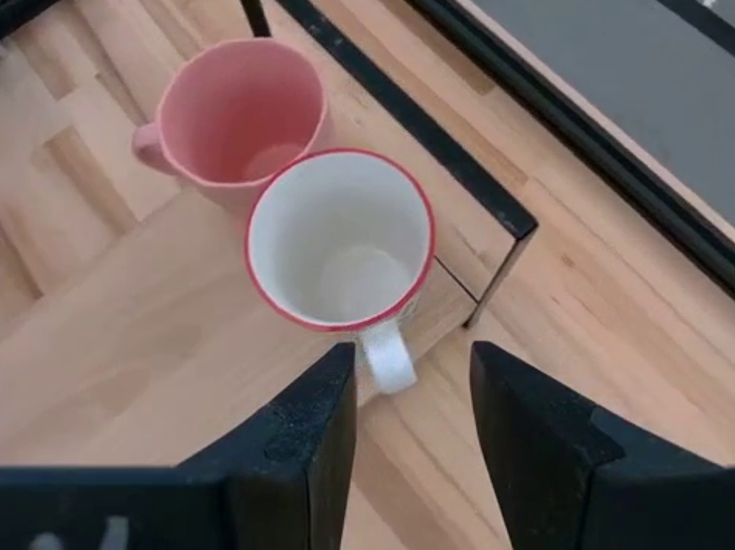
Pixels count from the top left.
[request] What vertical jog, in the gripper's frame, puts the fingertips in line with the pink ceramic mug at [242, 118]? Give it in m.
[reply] 0.039m up.
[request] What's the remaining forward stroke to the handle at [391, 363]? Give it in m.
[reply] About 0.091m.
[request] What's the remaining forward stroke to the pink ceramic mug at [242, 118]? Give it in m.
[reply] About 0.209m.
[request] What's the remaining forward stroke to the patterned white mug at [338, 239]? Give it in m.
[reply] About 0.164m.
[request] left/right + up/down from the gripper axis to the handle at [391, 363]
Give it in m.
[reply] 0.003m to the left, 0.054m down.
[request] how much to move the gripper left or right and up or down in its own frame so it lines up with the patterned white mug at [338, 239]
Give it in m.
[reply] 0.029m to the left, 0.021m down.
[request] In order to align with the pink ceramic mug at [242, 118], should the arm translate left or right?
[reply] Left.
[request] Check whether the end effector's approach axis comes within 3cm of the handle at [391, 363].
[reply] No.
